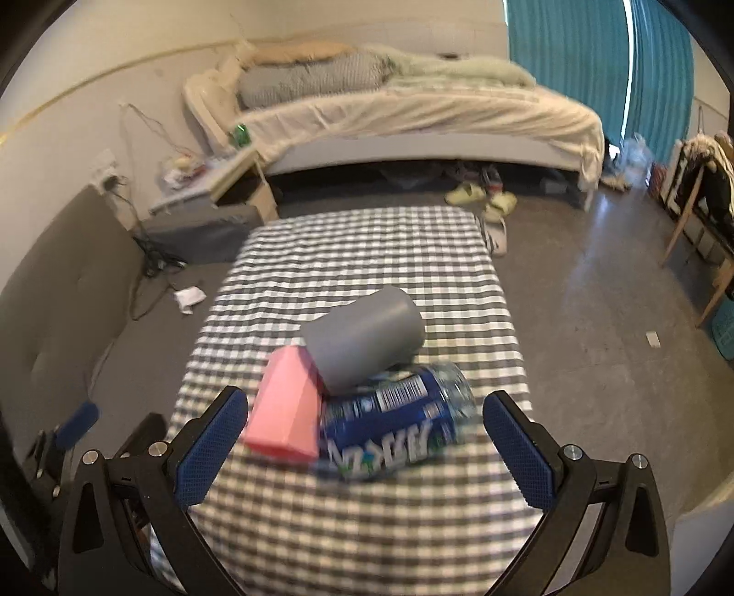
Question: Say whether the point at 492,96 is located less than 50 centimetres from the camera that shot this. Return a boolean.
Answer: false

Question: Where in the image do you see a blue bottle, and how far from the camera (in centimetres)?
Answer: 398,425, 18.0 centimetres

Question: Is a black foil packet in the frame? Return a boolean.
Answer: false

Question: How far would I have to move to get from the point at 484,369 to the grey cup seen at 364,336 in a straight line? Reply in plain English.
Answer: Somewhere around 12.8 centimetres.

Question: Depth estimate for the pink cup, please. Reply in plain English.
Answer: Depth: 20.0 centimetres.

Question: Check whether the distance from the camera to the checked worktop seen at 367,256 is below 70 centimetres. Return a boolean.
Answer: true

